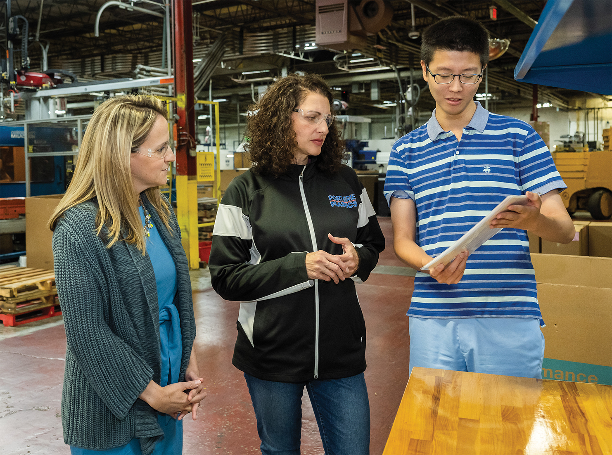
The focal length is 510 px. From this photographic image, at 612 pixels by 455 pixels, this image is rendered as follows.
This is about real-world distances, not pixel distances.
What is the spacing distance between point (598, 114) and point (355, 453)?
2489 centimetres

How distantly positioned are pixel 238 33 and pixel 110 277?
11.3 meters

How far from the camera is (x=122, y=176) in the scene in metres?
1.43

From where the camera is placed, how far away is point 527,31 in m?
12.2

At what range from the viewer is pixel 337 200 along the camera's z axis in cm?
171

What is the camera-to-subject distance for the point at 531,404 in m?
1.23

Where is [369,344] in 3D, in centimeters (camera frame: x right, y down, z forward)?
(54, 100, 434)

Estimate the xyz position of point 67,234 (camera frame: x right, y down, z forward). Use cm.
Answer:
(-62, 2, 132)

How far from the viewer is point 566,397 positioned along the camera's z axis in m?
1.26

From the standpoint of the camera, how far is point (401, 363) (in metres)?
3.89

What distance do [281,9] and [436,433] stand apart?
1116 cm

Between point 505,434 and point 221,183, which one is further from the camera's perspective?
point 221,183

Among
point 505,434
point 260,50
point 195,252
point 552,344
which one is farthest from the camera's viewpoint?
point 260,50

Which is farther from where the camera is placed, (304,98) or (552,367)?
(552,367)

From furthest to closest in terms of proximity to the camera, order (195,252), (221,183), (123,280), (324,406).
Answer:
1. (221,183)
2. (195,252)
3. (324,406)
4. (123,280)

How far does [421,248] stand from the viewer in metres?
1.62

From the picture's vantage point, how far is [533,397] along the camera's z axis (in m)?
1.26

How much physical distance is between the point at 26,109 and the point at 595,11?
990 centimetres

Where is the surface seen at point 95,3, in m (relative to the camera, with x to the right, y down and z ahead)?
(-4.31, -4.58, 10.41)

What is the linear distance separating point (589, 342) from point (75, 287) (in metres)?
2.36

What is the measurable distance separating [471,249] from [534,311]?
31 cm

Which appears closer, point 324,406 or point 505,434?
point 505,434

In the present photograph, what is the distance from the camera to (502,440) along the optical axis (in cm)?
108
